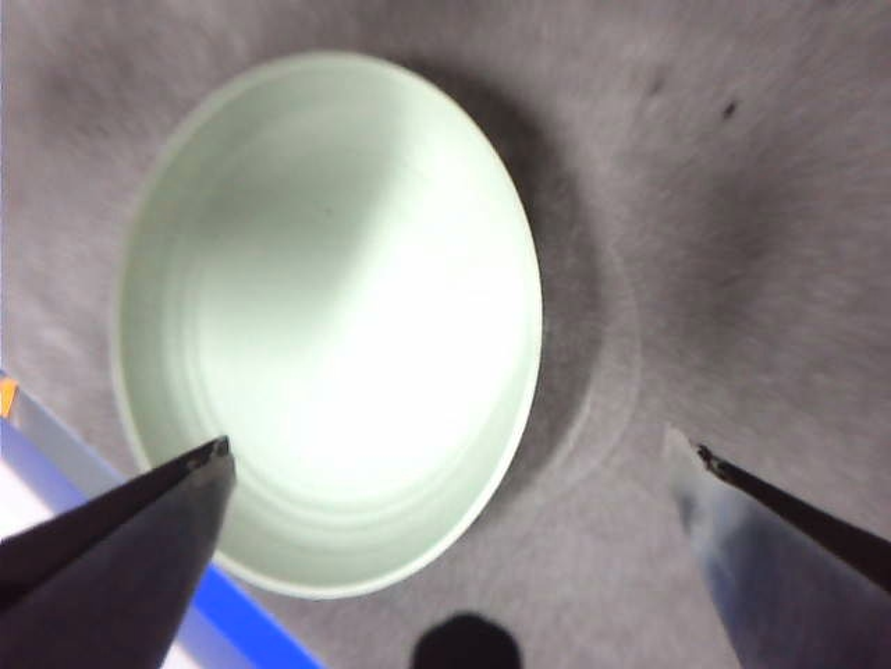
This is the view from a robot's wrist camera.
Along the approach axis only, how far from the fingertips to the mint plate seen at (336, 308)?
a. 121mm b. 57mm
a
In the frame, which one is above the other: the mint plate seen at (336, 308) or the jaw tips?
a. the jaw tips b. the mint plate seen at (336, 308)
b
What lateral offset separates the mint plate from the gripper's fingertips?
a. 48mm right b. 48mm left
b
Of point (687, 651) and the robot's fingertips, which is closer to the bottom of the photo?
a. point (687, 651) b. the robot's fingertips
a
